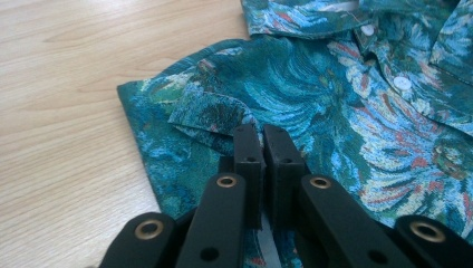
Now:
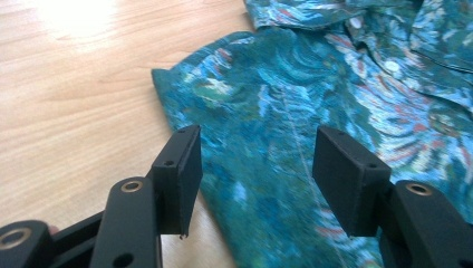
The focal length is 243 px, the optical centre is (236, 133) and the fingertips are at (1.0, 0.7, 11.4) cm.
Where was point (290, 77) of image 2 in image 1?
[280, 93]
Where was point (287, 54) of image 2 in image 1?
[280, 66]
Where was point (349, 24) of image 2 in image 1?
[359, 30]
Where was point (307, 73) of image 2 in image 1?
[300, 88]
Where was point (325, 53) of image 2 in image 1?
[323, 66]
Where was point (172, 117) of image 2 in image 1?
[135, 138]
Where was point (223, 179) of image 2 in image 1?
[186, 201]
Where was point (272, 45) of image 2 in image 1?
[263, 56]
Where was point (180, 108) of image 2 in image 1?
[140, 127]
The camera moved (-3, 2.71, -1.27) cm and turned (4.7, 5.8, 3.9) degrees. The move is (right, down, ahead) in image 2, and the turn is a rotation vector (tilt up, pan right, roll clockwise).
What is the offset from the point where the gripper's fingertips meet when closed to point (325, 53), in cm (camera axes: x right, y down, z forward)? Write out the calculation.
In image 1: (323, 66)
Lens distortion: small
Corrected for the turn = (323, 66) rotated by (-4.7, -5.8, -3.9) degrees = (291, 84)
Parallax in x = 291 - 325 = -34 px
Pixels from centre = 291 - 236 = 55 px
Depth = (focal length × move right - pixels from centre × move ahead) / parallax = (243 × (-3) - 55 × (-1.27)) / (-34) = (-729 - (-69.85)) / (-34) = -659.15 / (-34) = 19.4 cm
Right of the camera = (x - centre x) × depth / focal length = (325 - 236) × 19.4 / 243 = 7.1 cm
Down from the camera = (y - centre y) × depth / focal length = (53 - 133) × 19.4 / 243 = -6.4 cm
From the fingertips = (right, down, depth) - fingertips = (7.1, -6.4, 19.4) - (1.0, 0.7, 11.4) = (6.1, -7.1, 8.0) cm
Between the fingers? no
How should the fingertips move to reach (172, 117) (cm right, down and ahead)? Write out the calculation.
In image 1: (135, 138)
Lens distortion: small
Corrected for the turn = (135, 138) rotated by (-4.7, -5.8, -3.9) degrees = (105, 167)
Parallax in x = 105 - 172 = -67 px
Pixels from centre = 105 - 236 = -131 px
Depth = (focal length × move right - pixels from centre × move ahead) / parallax = (243 × (-3) - (-131) × (-1.27)) / (-67) = (-729 - 166.37) / (-67) = -895.37 / (-67) = 13.4 cm
Right of the camera = (x - centre x) × depth / focal length = (172 - 236) × 13.4 / 243 = -3.5 cm
Down from the camera = (y - centre y) × depth / focal length = (117 - 133) × 13.4 / 243 = -0.9 cm
From the fingertips = (right, down, depth) - fingertips = (-3.5, -0.9, 13.4) - (1.0, 0.7, 11.4) = (-4.5, -1.6, 2.0) cm
Between the fingers? no
